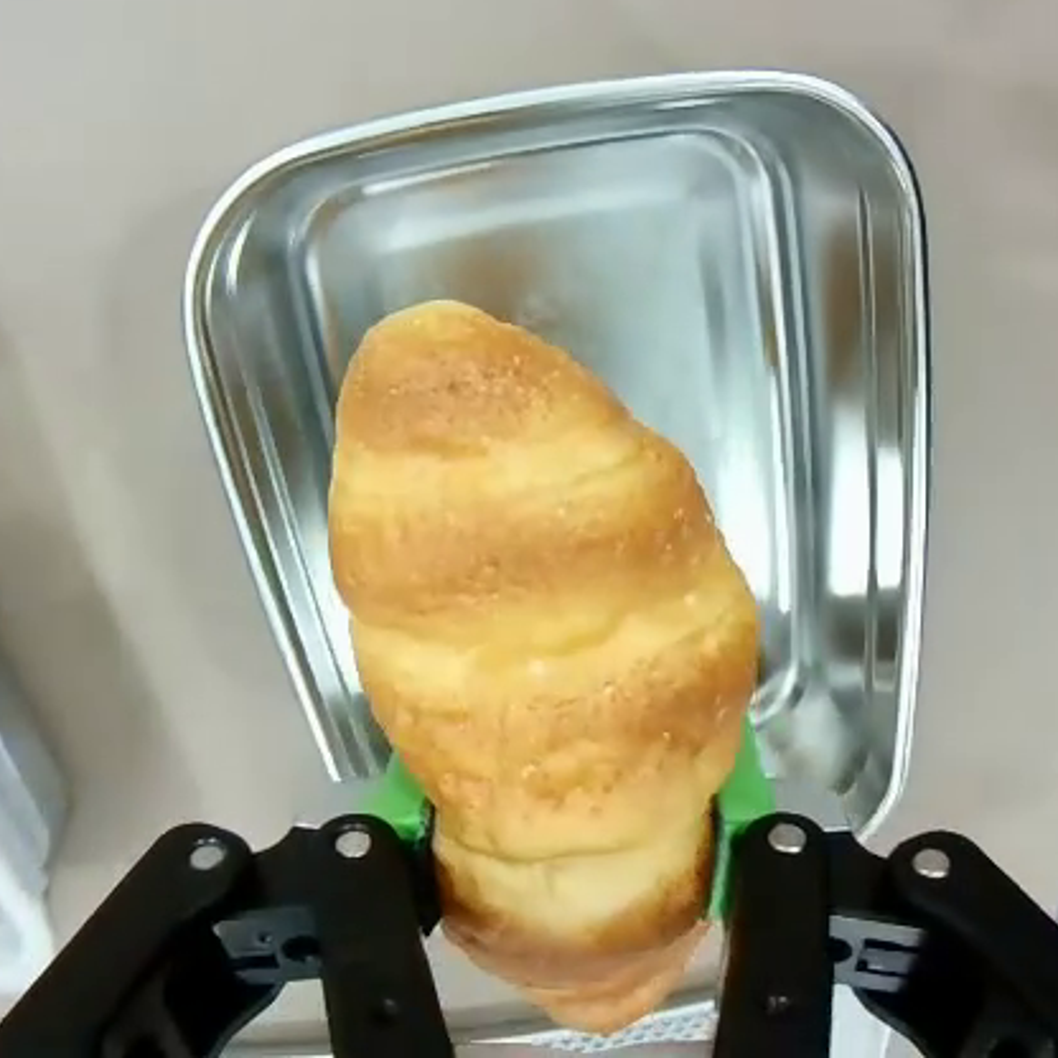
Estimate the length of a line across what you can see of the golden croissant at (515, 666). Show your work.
Physical size ≈ 4.8 cm
Edge pixels: (375, 716), (747, 585)
Size in the image = √((747 - 375)² + (716 - 585)²) = 394 px
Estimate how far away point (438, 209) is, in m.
0.192
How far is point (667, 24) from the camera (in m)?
0.183
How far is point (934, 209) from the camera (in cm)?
20.7
